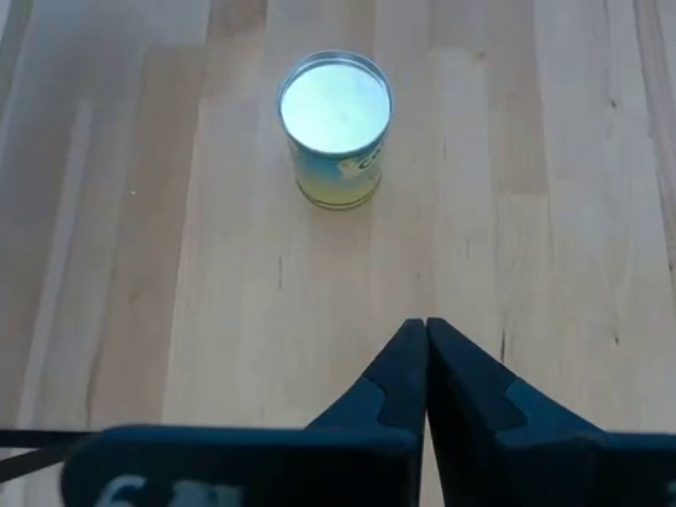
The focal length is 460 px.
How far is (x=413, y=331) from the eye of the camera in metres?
0.095

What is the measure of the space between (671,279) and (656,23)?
0.787ft

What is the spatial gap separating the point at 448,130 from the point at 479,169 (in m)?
0.042

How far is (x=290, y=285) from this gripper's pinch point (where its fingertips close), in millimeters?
239

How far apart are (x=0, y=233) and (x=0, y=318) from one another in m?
0.064

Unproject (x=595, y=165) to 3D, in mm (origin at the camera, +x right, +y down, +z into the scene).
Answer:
(212, -73, 358)

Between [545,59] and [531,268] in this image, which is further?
[545,59]

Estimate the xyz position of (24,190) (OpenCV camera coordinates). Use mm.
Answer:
(-235, -47, 363)

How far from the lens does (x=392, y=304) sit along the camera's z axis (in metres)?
0.335

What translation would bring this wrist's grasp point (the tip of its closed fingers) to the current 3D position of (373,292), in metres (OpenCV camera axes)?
(0.007, 0.009, 0.230)

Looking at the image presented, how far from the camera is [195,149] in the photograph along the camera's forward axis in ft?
1.209

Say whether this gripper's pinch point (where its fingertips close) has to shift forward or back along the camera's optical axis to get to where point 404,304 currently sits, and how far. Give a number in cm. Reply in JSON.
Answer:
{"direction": "forward", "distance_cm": 22.7}

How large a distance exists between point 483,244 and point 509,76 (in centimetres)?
15.2

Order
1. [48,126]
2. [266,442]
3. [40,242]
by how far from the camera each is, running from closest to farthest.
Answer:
[266,442], [40,242], [48,126]

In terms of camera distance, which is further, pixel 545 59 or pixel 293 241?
pixel 545 59

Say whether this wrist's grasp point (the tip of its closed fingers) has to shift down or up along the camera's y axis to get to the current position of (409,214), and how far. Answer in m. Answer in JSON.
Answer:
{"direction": "up", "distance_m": 0.050}

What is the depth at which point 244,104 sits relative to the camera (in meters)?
0.377

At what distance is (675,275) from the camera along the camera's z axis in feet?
1.097

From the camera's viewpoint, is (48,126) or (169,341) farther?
(48,126)

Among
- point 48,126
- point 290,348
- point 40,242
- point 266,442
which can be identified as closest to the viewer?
point 266,442

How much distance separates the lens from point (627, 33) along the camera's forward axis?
15.26 inches

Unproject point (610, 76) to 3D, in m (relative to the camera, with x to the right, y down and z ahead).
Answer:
(0.238, -0.155, 0.377)

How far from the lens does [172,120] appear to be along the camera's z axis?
1.231 ft

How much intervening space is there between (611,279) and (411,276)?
0.157m

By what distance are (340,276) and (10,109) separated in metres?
0.292

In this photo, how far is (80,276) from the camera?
346mm

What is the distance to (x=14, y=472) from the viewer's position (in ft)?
0.786
